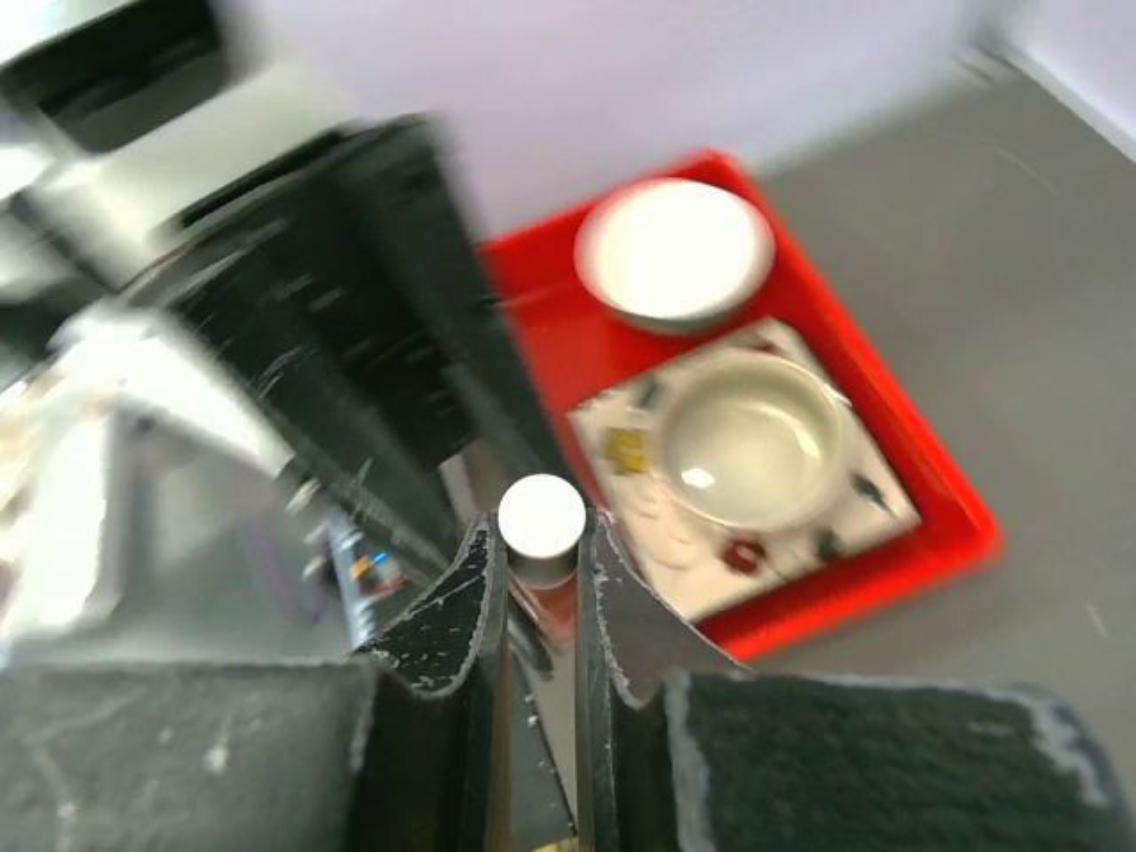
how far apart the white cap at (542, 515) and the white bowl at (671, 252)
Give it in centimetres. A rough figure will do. The distance is about 54 cm.
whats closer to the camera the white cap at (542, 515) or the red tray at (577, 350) Pretty sure it's the white cap.
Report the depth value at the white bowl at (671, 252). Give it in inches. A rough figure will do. Somewhere near 25 in.
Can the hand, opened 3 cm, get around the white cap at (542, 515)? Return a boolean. True
